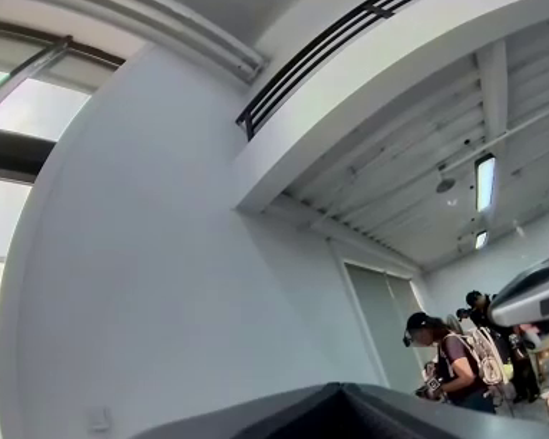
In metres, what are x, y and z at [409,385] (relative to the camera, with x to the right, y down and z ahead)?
(1.556, 1.988, 1.751)

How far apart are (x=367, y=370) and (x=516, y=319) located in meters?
1.767

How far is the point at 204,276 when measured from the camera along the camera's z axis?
1.111 m

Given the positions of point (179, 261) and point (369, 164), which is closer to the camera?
point (179, 261)

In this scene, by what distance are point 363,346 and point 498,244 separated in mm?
3972

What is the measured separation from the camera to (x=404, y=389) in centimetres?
165.5

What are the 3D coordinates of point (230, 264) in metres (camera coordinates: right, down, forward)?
(-0.259, 0.249, 1.258)

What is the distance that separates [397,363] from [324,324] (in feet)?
4.866

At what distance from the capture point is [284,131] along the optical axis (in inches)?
53.76

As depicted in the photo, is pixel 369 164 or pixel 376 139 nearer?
pixel 376 139

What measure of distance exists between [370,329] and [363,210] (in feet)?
4.429

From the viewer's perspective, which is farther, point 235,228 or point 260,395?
point 235,228

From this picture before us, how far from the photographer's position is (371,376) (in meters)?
1.345

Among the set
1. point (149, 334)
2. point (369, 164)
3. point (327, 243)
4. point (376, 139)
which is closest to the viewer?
point (149, 334)

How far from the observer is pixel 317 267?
1.807 meters

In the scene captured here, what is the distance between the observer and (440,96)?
4.101 ft

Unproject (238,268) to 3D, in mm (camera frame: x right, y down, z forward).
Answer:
(-215, 280, 1276)

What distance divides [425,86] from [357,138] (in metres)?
0.603

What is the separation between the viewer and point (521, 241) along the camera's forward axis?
2506 millimetres

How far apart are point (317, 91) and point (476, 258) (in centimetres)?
447.8

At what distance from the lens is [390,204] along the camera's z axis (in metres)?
2.272

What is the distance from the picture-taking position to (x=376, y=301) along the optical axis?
7.941 ft

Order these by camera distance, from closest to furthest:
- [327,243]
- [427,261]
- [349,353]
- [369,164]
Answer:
[349,353] → [369,164] → [327,243] → [427,261]
